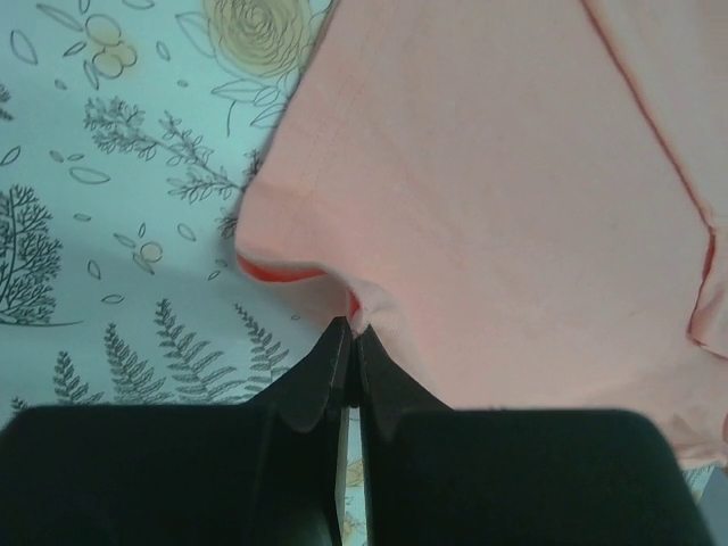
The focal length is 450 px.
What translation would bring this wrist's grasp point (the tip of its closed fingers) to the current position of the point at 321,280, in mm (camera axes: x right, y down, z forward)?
(-12, -17, 34)

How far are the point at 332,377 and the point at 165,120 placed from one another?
4.44 inches

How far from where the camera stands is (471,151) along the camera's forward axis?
0.225 meters

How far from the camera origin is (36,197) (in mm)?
140

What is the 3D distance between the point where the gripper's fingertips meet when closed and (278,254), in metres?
0.053

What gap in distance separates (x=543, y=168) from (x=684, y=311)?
0.259 meters

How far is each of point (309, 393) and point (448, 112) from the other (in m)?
0.170

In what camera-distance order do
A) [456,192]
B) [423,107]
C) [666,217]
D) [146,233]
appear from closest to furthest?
[146,233], [423,107], [456,192], [666,217]

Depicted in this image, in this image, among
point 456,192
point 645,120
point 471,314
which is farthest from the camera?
point 645,120

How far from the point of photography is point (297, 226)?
18.6 cm

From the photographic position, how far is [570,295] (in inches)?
11.90

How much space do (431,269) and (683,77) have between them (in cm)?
23.7

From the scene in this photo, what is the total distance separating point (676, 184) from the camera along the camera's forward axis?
1.102 feet

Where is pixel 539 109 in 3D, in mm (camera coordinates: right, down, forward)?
(101, -91, 241)

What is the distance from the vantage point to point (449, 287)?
24.2cm

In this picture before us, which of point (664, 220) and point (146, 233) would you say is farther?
point (664, 220)

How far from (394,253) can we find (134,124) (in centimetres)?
12.2

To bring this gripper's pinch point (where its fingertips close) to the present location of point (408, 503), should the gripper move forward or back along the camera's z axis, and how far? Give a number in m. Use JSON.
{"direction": "back", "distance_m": 0.115}

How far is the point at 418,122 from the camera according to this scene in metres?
0.204

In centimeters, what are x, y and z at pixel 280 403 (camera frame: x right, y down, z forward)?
(-1.3, 2.3, 8.0)

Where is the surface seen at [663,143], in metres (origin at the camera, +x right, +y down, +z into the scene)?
(0.218, -0.094, 0.312)

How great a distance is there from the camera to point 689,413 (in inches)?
18.32

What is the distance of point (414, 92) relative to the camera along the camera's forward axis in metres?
0.199

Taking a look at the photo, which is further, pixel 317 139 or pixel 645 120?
pixel 645 120

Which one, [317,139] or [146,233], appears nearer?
[146,233]

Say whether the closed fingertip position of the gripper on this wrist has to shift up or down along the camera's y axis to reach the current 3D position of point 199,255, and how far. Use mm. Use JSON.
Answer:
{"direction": "up", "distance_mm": 26}

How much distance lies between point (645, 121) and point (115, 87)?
0.314 m
